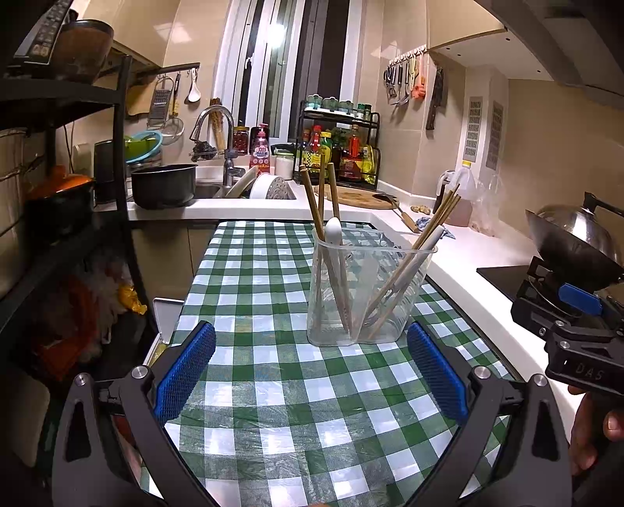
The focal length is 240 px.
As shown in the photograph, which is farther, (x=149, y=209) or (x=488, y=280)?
(x=149, y=209)

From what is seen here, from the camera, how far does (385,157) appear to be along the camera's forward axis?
3.546 feet

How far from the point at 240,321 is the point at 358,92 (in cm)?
130.7

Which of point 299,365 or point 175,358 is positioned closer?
point 175,358

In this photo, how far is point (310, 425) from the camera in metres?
0.203

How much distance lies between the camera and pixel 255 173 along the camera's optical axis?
2.922 feet

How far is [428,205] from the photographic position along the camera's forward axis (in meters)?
0.914

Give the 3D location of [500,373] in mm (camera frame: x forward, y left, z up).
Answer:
(253, -295, -187)

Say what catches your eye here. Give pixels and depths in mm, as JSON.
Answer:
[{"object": "counter", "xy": [460, 250], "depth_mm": 556}, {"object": "white spoon", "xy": [333, 230], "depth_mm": 237}, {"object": "green-checked cloth", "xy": [273, 410], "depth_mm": 217}]

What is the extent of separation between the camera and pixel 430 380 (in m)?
0.085

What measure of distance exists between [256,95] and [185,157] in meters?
0.517

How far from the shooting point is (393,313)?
30.8 cm

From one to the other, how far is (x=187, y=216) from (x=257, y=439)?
2.127ft

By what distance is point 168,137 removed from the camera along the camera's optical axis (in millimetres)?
970

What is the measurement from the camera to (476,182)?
73.9cm

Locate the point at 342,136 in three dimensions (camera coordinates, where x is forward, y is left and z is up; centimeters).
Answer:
(112.0, -15.1, 59.8)

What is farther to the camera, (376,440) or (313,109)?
(313,109)

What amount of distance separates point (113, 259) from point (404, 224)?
974 millimetres
